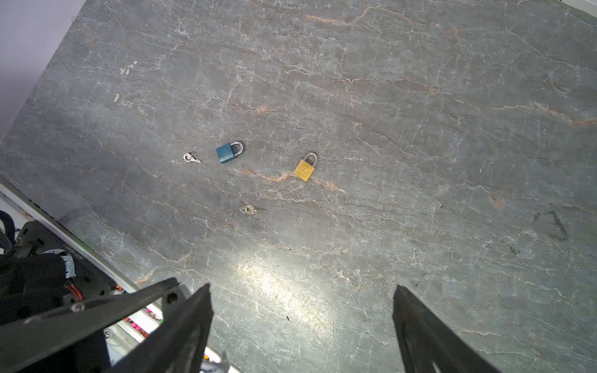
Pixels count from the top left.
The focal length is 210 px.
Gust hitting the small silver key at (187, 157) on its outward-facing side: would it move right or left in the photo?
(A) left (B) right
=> (B)
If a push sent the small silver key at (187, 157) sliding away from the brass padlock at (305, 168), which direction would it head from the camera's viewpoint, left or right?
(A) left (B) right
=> (A)
